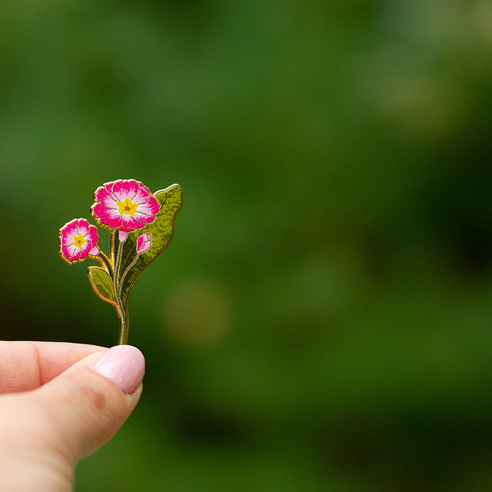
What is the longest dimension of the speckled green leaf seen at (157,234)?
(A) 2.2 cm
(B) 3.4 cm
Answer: (B) 3.4 cm
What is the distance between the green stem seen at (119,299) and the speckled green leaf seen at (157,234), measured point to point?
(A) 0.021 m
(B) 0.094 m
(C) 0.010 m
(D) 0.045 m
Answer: (A) 0.021 m
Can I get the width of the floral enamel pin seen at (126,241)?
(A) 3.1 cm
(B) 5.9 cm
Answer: (A) 3.1 cm
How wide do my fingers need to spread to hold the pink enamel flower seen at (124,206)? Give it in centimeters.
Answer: 1.7 cm
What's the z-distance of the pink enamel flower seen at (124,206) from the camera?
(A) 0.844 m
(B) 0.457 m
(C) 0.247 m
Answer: (C) 0.247 m
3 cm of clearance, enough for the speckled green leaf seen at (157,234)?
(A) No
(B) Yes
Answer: (B) Yes
